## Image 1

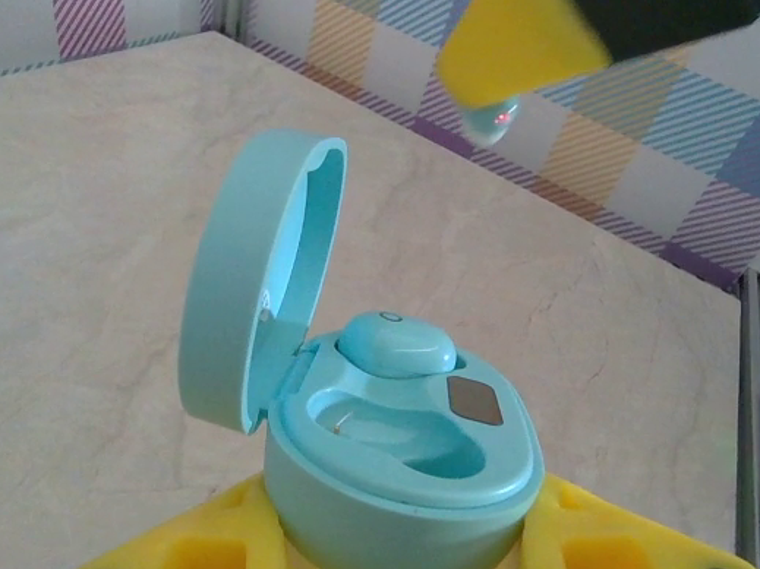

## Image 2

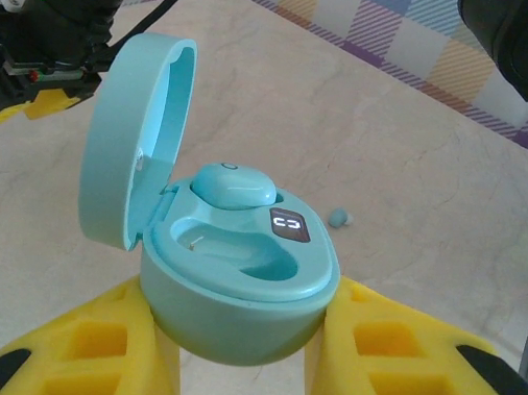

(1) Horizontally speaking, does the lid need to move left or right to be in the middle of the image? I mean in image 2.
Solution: right
